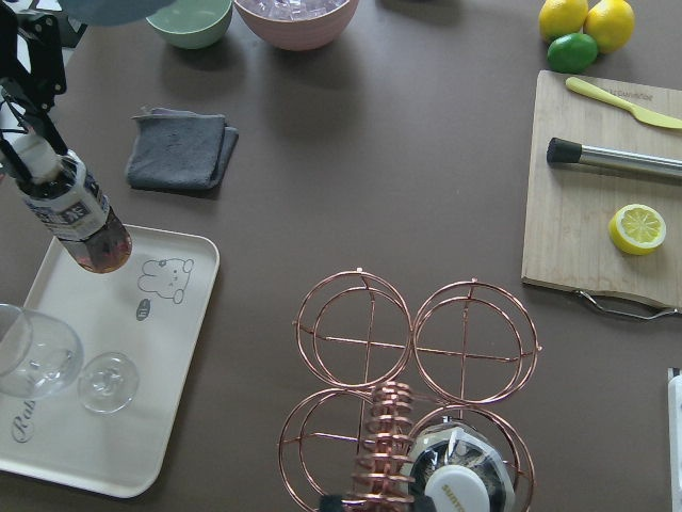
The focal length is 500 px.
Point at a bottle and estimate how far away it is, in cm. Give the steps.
Location: (62, 192)
Opposite edges: (44, 224), (94, 180)
Size in the image = sqrt((94 - 44)^2 + (224 - 180)^2) = 67 px
True size: about 6.0 cm
Distance from the camera = focal length * true size / size in the image = 500 * 6.0 / 67 = 44.8 cm
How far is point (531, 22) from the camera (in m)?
0.763
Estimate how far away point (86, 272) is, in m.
0.623
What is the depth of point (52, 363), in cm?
42.5
